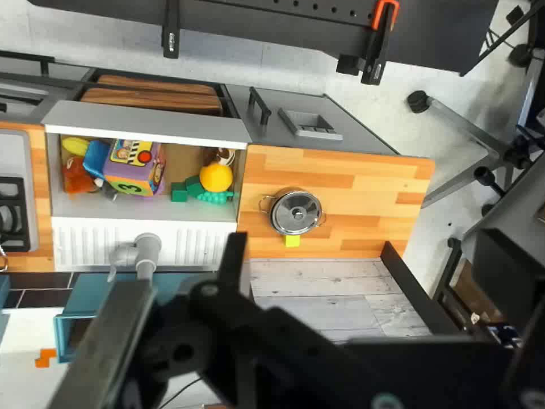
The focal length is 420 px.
What's nearer the camera in this picture, the surface at (21, 140) or the surface at (526, 23)? the surface at (21, 140)
What distance is the surface at (327, 74) from the camera at? ~1.27m
How far back from the lens is the surface at (509, 110)? ~1.45m
What is the depth value of the surface at (353, 86)? ~1.31m
which one closer to camera, the surface at (99, 220) or the surface at (470, 154)? the surface at (99, 220)
